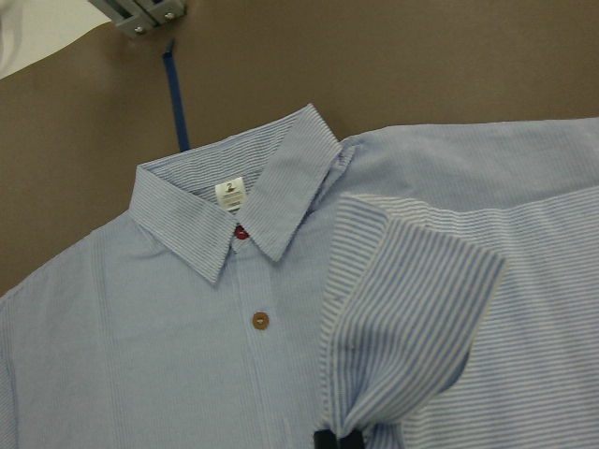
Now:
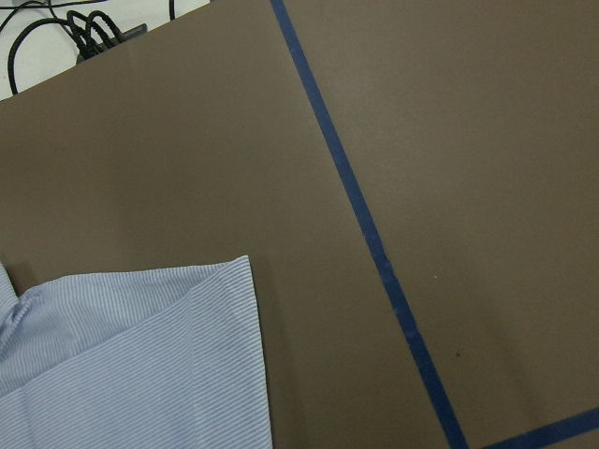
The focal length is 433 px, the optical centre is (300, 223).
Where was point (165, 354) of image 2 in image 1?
out of view
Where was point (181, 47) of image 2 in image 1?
out of view
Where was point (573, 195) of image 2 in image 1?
out of view
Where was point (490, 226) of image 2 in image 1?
out of view
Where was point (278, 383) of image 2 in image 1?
out of view
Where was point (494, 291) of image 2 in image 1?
out of view
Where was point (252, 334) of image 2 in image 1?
out of view
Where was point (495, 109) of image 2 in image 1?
out of view
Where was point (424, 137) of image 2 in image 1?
out of view
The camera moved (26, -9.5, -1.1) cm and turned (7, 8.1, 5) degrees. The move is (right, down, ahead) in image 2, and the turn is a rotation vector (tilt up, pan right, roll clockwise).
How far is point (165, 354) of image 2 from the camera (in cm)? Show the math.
In image 1: out of view, so can't triangulate
Estimated depth ≈ 30.2 cm
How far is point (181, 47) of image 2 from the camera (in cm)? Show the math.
In image 1: out of view, so can't triangulate
Estimated depth ≈ 38.0 cm
